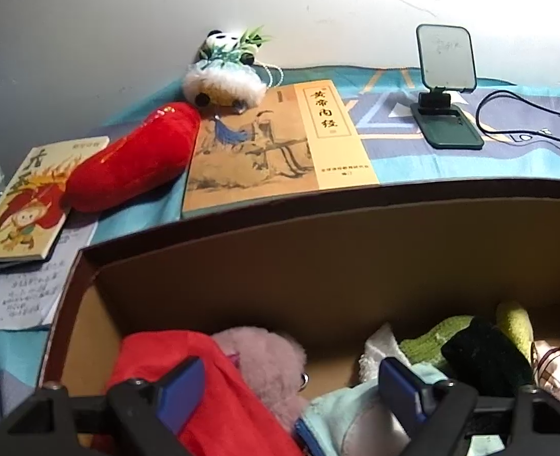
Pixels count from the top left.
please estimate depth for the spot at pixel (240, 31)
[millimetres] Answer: Roughly 470 millimetres.
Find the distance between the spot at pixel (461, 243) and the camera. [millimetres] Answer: About 196 millimetres.
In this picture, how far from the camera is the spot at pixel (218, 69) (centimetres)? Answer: Maybe 43.3 centimetres.
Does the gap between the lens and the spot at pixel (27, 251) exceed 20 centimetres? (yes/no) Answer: yes
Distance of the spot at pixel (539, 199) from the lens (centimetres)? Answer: Looks like 18.0 centimetres.
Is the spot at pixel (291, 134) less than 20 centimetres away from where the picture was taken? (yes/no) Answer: no
